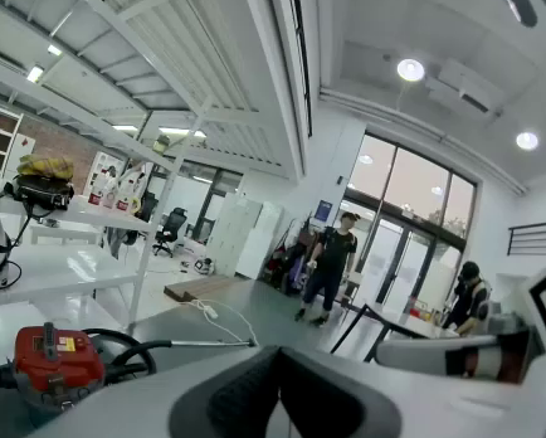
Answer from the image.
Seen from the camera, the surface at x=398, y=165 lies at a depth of 4.50 m.
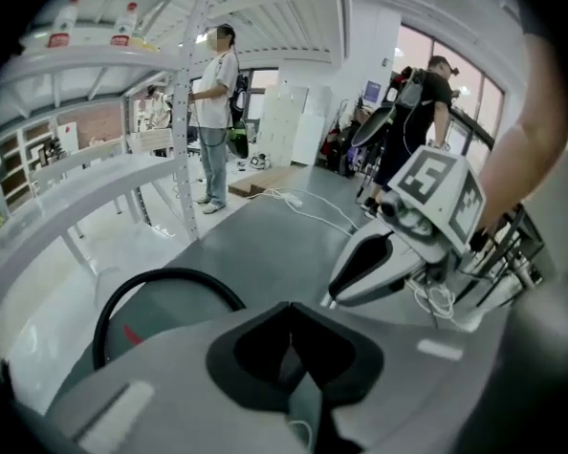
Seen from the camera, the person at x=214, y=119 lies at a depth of 1.00 m.
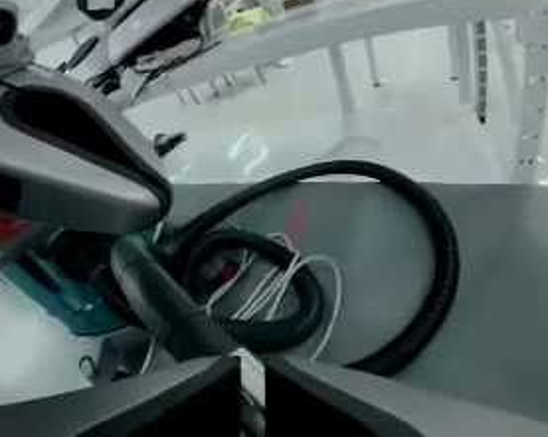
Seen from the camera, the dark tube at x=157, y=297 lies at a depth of 0.16 m.
